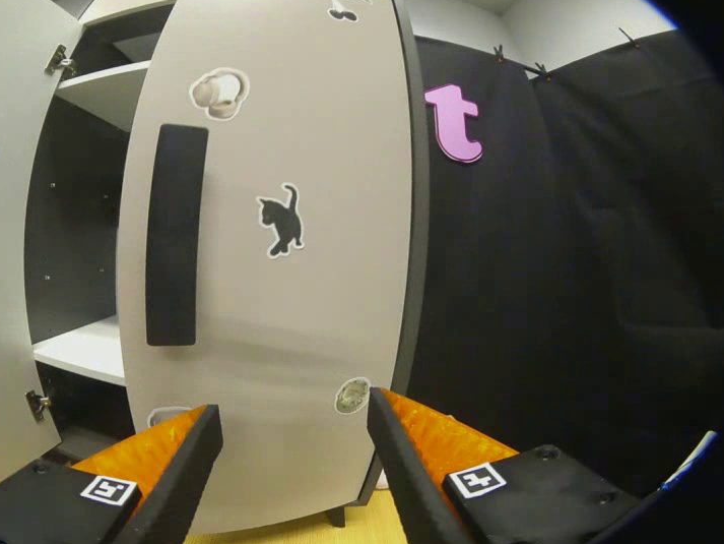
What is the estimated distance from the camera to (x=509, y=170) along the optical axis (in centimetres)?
86.6

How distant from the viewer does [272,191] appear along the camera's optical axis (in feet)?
0.872

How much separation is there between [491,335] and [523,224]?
37.4 centimetres

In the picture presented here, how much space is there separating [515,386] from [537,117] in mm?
996

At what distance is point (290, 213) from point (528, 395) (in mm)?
1063

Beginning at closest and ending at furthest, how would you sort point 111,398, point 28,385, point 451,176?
point 28,385, point 111,398, point 451,176

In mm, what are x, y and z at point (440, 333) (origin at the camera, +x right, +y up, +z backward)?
(221, -187, -861)

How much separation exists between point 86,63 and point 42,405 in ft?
2.046

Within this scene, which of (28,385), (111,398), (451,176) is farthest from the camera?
(451,176)

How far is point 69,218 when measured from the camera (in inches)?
13.44

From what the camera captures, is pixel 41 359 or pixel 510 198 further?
pixel 510 198

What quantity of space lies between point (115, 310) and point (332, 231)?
1.762ft

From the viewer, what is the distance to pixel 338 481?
13.37 inches

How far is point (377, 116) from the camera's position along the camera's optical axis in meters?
0.297

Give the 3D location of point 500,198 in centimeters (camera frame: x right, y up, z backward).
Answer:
(41.5, 23.1, -86.5)

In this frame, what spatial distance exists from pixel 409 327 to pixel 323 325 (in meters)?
0.092

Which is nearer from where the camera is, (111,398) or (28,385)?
(28,385)

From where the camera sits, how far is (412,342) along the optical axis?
1.093 ft

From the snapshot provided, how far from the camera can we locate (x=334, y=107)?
0.918 ft

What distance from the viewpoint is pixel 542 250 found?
2.935ft

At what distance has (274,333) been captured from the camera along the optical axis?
0.922 ft

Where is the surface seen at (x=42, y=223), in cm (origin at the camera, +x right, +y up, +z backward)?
(-42.9, 7.6, -27.3)

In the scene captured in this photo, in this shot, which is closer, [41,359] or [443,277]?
[41,359]
